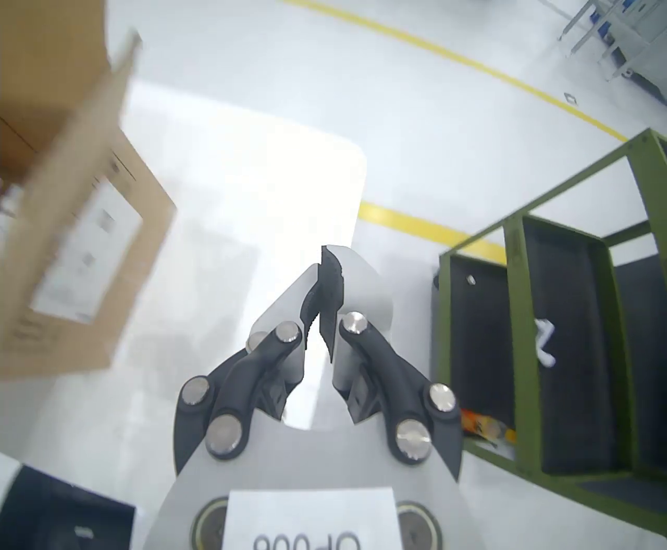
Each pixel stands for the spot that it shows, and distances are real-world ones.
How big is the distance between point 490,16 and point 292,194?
9.987ft

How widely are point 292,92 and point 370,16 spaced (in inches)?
40.33

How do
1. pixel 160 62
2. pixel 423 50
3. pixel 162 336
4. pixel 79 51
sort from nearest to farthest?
1. pixel 79 51
2. pixel 162 336
3. pixel 160 62
4. pixel 423 50

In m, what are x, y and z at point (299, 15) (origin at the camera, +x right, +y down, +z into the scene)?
(-0.183, -1.597, 1.542)

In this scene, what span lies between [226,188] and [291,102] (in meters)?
1.150

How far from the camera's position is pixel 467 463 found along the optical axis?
86.1 cm

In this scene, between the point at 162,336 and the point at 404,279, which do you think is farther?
the point at 404,279

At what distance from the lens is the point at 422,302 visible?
1.057 metres

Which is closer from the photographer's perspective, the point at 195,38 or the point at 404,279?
the point at 404,279

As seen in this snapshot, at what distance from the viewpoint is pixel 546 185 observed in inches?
57.15

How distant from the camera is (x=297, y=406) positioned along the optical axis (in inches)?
12.57

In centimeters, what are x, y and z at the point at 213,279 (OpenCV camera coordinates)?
(-16.3, 2.6, 35.7)

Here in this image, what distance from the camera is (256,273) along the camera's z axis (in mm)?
370

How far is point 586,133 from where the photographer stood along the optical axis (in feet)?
5.757

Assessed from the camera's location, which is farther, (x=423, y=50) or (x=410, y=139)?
(x=423, y=50)

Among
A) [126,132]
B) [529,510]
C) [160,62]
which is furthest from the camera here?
[160,62]

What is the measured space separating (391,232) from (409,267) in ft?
0.591

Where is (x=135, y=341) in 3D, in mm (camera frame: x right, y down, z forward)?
(-249, 103, 315)

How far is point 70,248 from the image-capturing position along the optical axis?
20.6cm

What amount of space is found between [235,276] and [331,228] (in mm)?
166

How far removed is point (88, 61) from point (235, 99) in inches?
49.75

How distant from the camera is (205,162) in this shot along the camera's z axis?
41.2 cm

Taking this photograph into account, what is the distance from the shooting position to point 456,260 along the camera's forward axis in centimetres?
97.7
